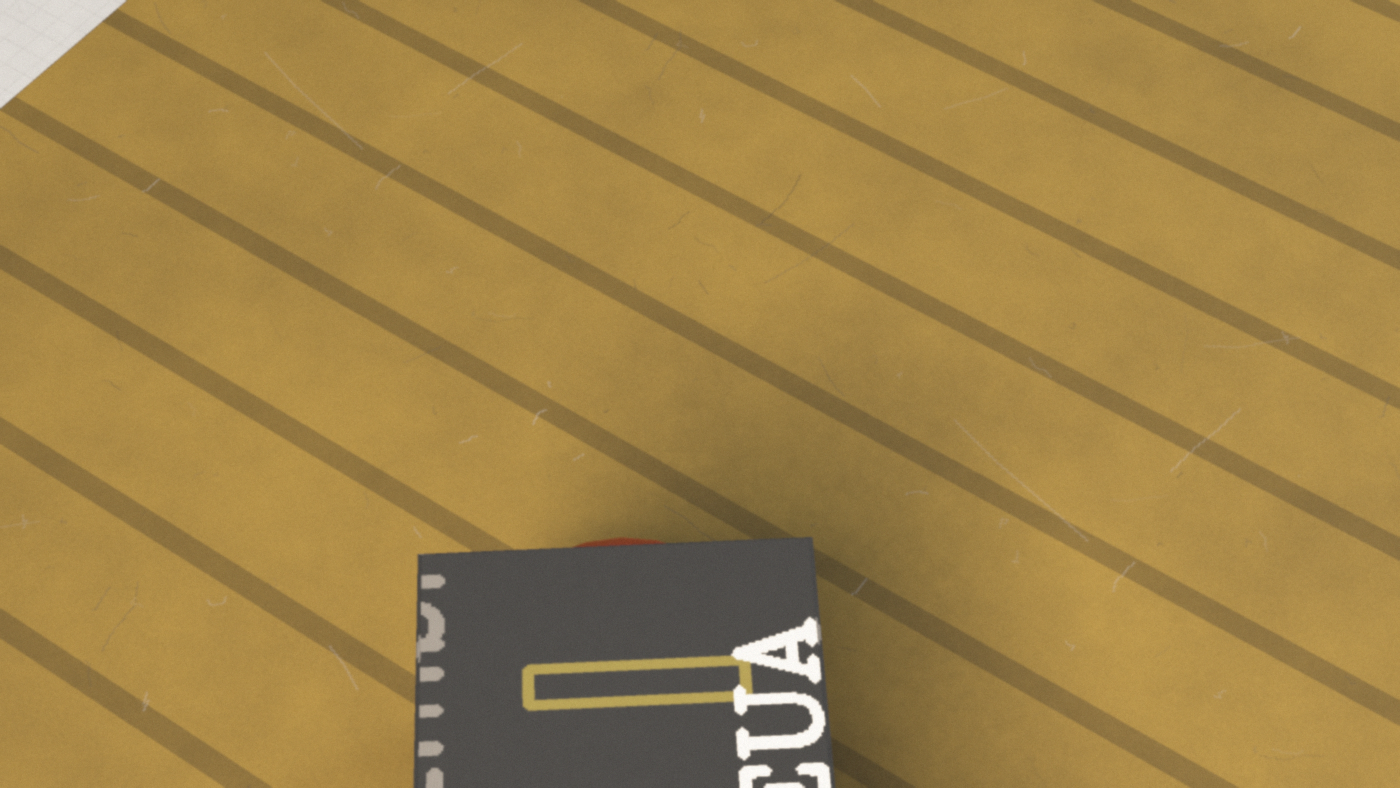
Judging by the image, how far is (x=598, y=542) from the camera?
0.568 m

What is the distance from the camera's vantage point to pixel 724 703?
418mm

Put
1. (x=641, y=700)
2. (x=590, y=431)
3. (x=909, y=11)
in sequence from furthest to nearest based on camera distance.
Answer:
(x=909, y=11) → (x=590, y=431) → (x=641, y=700)

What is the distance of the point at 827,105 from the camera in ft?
2.367

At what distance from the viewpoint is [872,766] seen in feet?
1.961

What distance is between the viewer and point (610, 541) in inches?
22.36

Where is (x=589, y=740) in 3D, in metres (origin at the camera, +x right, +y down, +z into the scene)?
(-0.017, 0.054, 0.414)

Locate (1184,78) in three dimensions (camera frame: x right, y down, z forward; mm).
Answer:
(132, -86, 727)

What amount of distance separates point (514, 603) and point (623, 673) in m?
0.022

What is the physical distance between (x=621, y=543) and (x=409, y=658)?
7.8 cm

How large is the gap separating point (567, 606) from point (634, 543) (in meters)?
0.137

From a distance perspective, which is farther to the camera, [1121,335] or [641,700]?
[1121,335]

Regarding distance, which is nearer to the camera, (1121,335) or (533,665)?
(533,665)

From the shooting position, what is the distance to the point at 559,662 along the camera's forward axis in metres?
0.423

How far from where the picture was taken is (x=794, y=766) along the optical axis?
1.349 ft

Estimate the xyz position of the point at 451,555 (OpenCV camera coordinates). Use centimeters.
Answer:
(-4.1, 2.6, 43.5)

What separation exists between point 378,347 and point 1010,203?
0.169 meters

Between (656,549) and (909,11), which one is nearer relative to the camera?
(656,549)

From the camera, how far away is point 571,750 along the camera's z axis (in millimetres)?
413

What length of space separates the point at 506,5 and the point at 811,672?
1.198 feet

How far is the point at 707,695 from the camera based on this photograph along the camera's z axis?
0.419 metres

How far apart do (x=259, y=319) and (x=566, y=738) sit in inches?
11.31

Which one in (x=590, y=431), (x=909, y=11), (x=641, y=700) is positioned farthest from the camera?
(x=909, y=11)
